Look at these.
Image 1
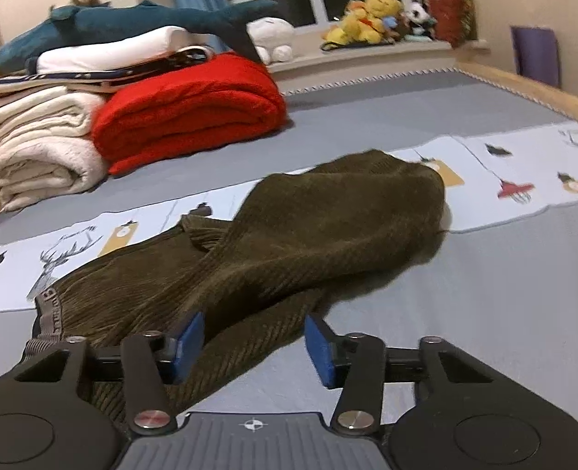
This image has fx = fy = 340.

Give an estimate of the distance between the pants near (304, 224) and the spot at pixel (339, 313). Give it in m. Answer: Roughly 0.121 m
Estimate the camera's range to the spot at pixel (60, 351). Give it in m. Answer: Roughly 0.073 m
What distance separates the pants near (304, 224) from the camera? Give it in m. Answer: Roughly 0.424 m
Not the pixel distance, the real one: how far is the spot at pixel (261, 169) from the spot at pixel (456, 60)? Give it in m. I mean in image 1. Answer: Roughly 1.201 m
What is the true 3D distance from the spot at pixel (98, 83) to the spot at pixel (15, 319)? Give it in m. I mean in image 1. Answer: Roughly 0.822 m
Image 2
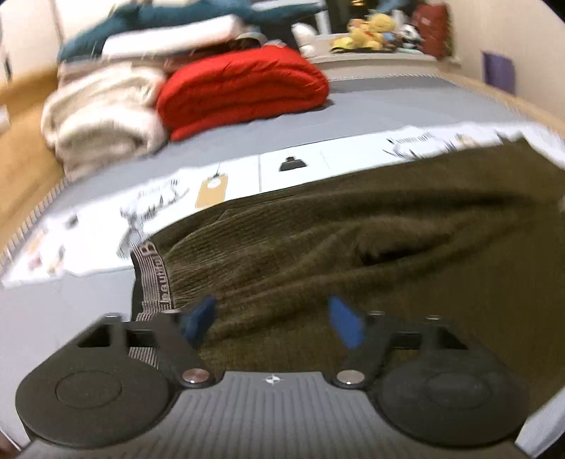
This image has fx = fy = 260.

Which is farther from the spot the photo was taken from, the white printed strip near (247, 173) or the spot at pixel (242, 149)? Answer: The spot at pixel (242, 149)
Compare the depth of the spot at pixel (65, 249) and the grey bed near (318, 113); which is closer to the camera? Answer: The spot at pixel (65, 249)
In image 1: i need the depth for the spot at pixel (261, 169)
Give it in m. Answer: Roughly 0.770 m
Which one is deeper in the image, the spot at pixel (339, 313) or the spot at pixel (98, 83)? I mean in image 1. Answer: The spot at pixel (98, 83)
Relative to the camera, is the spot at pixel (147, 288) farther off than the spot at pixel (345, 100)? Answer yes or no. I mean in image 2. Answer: No
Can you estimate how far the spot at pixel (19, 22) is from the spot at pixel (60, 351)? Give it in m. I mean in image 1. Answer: Roughly 1.953 m
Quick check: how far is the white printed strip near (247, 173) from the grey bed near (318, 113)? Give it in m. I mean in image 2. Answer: Roughly 0.415 m
